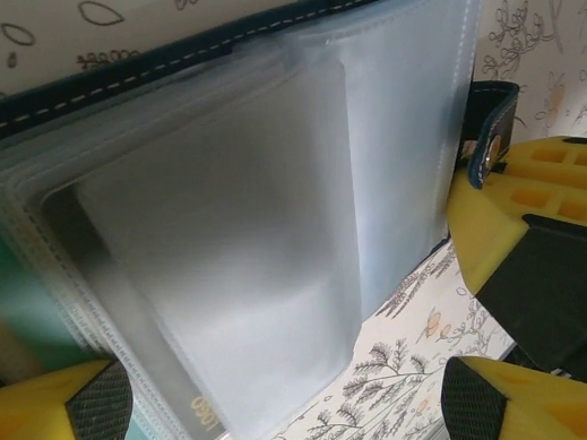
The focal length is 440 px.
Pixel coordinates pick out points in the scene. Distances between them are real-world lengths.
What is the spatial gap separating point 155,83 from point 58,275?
0.038 m

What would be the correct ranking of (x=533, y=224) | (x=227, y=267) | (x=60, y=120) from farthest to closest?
(x=533, y=224)
(x=227, y=267)
(x=60, y=120)

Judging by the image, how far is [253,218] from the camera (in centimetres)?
9.5

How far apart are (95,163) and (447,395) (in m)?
0.082

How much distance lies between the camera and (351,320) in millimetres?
142

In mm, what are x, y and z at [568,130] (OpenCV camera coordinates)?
(139, -45, 226)

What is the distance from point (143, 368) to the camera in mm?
93

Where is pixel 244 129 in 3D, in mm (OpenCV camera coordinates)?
(-9, -17, 84)

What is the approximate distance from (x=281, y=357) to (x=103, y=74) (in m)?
0.087

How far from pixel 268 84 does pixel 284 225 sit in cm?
3.2

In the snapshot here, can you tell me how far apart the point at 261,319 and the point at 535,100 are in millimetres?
155

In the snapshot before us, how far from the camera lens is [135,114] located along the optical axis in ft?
0.235

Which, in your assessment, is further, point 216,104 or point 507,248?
point 507,248

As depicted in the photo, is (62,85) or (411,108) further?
(411,108)

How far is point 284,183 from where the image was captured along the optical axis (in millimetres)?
96

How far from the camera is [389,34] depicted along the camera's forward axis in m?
0.097

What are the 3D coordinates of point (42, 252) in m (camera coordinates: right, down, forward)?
(-0.041, 0.005, 0.070)

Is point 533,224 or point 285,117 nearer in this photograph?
point 285,117

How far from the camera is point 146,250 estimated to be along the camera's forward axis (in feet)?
0.266

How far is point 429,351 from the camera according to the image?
224mm

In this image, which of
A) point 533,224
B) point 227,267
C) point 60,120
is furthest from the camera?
point 533,224

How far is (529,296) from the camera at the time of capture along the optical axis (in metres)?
0.136

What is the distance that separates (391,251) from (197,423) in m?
0.075
